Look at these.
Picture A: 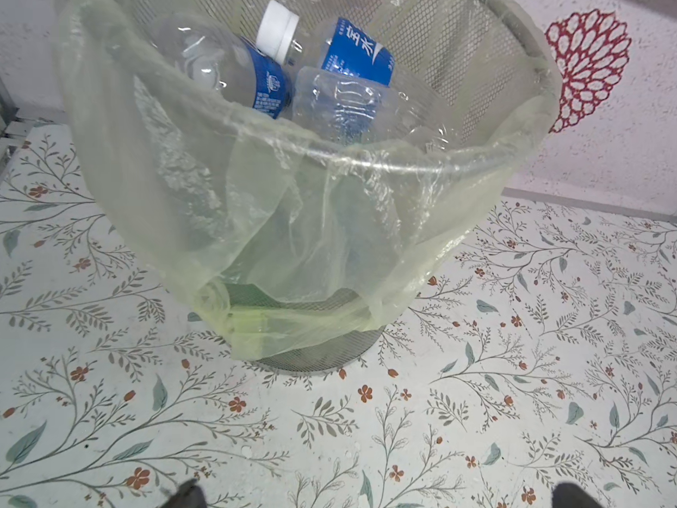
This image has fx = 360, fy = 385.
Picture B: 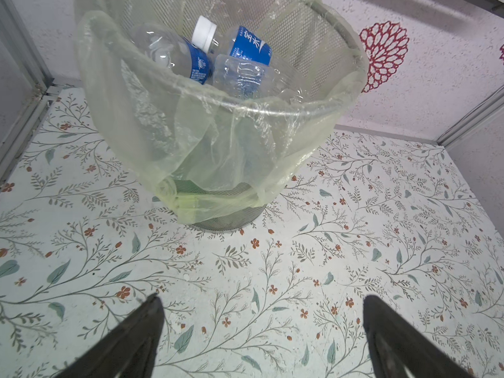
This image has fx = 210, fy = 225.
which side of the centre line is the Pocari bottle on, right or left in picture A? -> left
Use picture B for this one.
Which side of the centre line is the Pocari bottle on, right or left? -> left
